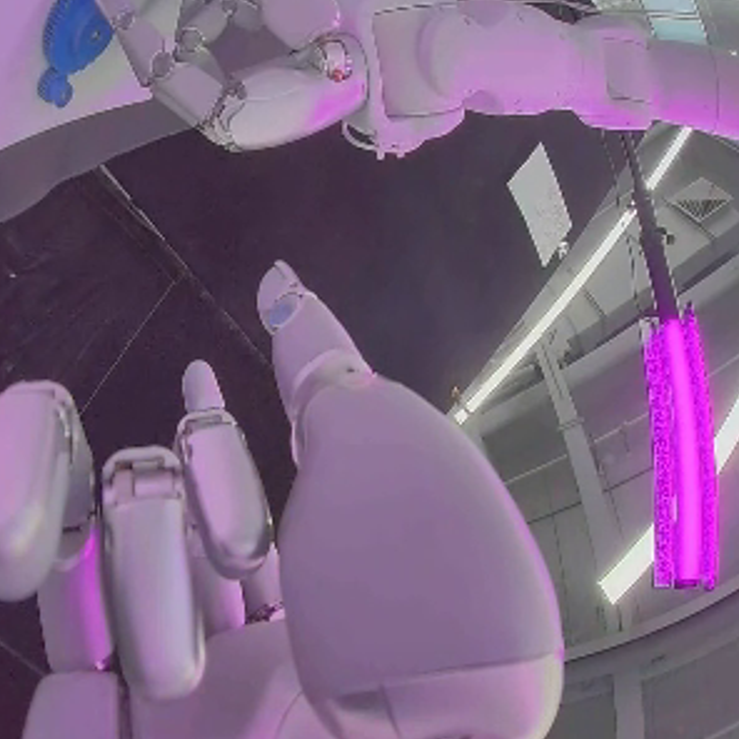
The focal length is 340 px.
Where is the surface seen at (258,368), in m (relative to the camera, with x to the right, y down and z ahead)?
(-0.352, -0.006, 1.034)

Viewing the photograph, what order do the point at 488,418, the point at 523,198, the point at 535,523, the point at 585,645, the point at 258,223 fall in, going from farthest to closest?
the point at 488,418
the point at 535,523
the point at 585,645
the point at 523,198
the point at 258,223

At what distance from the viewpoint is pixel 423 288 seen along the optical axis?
1080 mm

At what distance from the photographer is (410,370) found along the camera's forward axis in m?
1.172

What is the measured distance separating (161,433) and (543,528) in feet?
9.179

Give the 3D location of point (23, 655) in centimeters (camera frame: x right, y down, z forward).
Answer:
(-60.5, 40.5, 29.5)

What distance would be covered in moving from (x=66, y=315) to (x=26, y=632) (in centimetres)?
54.6

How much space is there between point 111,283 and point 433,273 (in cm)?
92.2

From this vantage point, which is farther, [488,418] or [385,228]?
[488,418]

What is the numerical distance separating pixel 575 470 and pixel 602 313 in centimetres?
166.1

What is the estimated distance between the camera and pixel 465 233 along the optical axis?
1061mm

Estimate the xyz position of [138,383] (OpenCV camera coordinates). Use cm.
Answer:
(-54.5, 1.5, 67.8)

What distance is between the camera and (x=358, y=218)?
0.938 m

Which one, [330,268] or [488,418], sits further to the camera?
[488,418]

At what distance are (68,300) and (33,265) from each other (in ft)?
0.354

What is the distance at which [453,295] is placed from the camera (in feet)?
3.685

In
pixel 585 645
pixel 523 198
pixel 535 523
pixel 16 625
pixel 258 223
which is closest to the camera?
pixel 16 625

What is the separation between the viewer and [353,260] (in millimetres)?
982

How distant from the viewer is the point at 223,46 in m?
0.329

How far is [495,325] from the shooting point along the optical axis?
122.0 centimetres

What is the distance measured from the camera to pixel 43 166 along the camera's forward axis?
0.595ft

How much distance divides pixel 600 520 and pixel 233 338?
85.71 inches

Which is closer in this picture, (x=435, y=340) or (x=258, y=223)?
(x=258, y=223)
